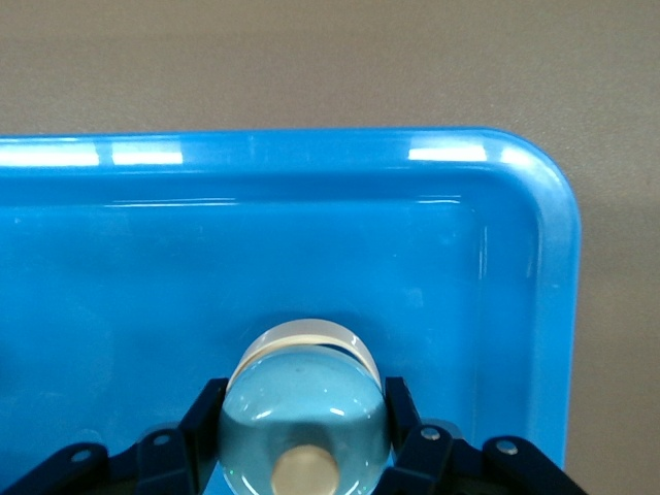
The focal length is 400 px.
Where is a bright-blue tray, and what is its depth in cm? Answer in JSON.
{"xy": [308, 166], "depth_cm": 13.1}
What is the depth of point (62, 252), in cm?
16.8
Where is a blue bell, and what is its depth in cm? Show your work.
Location: (304, 414)
Edges: (223, 406), (386, 406)
Span in pixels = 386 - 223 = 163 px
Actual span: about 5.2 cm
Distance from the camera = focal length * actual span / span in pixels = 400 * 5.2 / 163 = 12.8 cm
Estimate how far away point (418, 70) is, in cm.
15.7
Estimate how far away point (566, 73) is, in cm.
15.6
